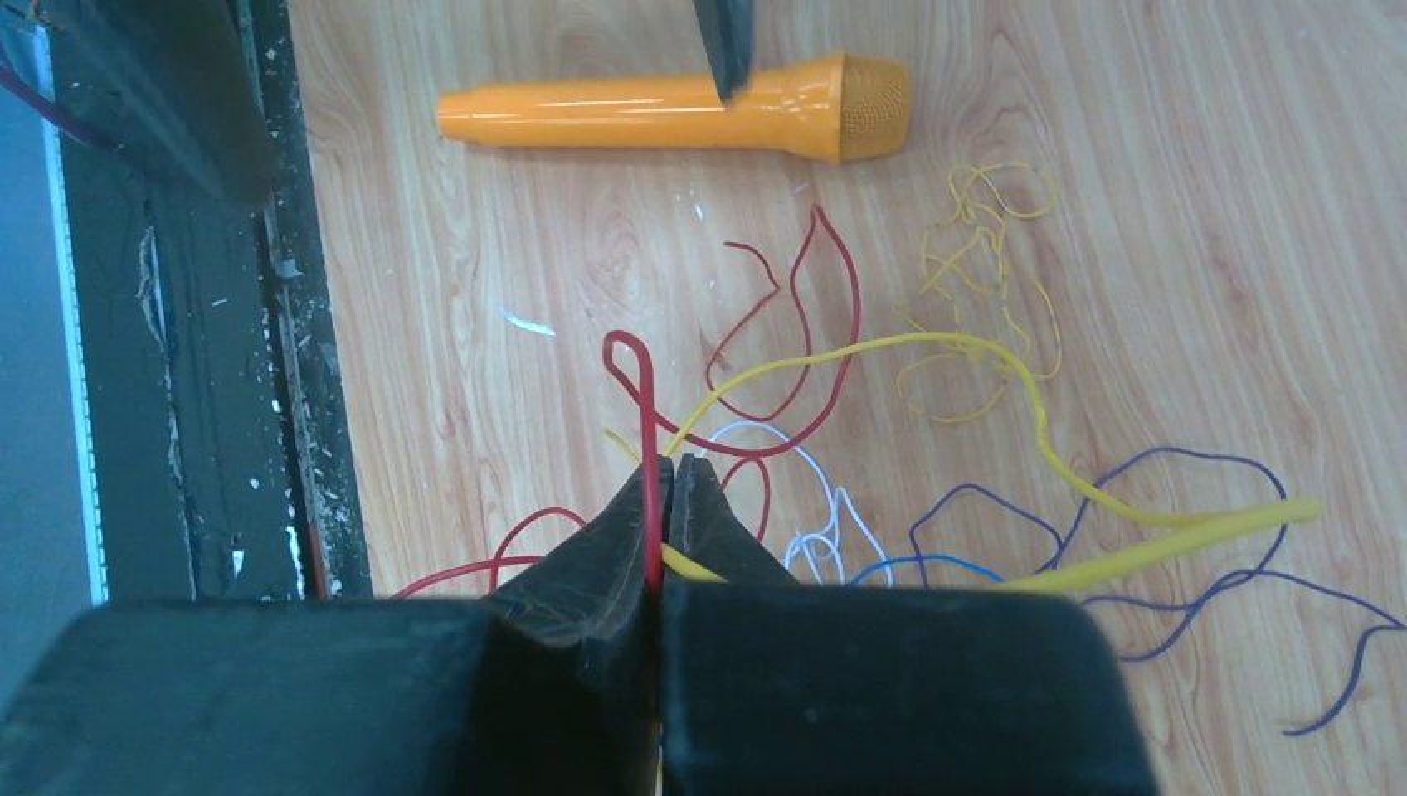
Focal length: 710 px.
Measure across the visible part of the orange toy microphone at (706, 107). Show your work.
Actual size ≈ 23.2 cm
Edges: (438, 107), (910, 107)
Apparent size = 910 - 438 = 472 px
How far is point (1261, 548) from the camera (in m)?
0.309
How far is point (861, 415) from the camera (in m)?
0.341
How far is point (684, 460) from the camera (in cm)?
14.5
